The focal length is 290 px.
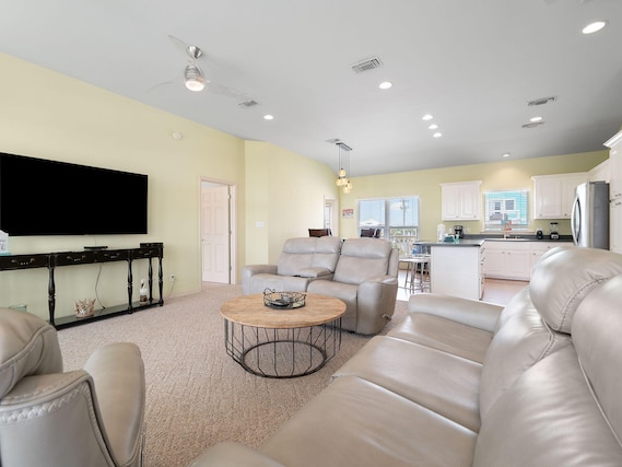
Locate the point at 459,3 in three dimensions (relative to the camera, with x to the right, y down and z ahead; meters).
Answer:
(1.22, -1.90, 2.44)

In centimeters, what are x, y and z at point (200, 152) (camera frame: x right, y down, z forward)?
(-200, -145, 503)

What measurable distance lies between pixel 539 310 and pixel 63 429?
147 cm

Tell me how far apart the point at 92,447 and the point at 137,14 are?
3.27m

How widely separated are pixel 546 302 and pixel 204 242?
6110mm

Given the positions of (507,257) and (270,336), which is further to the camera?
(507,257)

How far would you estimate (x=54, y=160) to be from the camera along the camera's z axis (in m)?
3.30

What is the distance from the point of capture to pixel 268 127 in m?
5.21

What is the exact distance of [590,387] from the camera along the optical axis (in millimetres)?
672

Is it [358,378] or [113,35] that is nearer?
[358,378]

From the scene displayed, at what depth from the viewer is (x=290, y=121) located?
16.3ft

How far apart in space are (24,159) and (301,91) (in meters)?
3.36

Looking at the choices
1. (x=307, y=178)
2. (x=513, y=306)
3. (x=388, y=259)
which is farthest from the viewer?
(x=307, y=178)

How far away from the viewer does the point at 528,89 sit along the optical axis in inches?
155

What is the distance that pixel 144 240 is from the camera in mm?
4241

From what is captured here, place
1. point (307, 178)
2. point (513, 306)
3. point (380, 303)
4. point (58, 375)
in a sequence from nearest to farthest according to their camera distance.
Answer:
point (58, 375)
point (513, 306)
point (380, 303)
point (307, 178)

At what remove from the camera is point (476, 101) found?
431cm

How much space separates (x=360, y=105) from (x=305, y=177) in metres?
3.16

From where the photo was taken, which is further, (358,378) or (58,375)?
(358,378)

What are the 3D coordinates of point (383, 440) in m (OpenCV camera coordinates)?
(0.22, 0.64, 0.90)

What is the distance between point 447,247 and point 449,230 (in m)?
3.58

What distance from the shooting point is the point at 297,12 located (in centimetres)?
248

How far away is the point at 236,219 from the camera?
5.86 metres
